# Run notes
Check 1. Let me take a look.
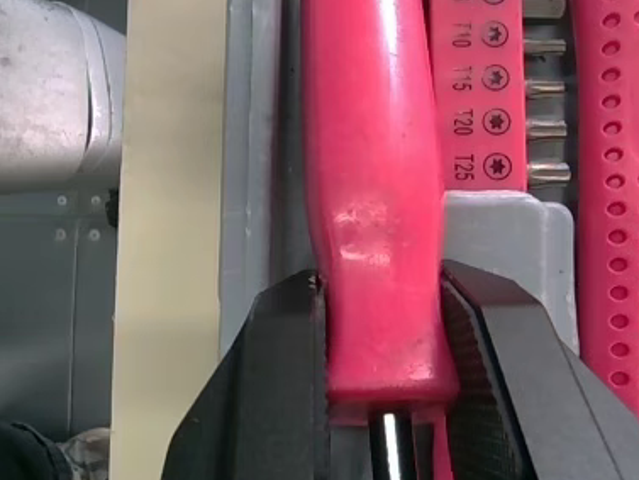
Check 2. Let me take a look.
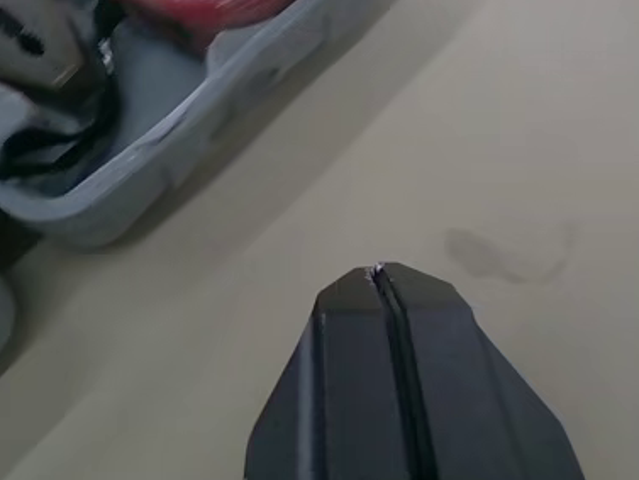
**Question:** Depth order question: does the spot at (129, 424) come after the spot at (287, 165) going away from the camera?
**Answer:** No

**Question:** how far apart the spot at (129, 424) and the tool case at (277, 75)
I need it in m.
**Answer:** Approx. 0.080 metres

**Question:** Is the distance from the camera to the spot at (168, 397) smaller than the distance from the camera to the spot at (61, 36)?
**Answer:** Yes

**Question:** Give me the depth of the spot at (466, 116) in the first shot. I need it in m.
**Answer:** Approx. 0.114 metres

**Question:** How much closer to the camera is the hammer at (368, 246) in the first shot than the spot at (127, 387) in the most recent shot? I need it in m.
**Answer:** 0.033 metres

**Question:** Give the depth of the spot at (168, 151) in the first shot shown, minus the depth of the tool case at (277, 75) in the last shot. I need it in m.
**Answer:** -0.022 metres

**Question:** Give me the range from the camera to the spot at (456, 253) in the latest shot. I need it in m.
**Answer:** Approx. 0.129 metres

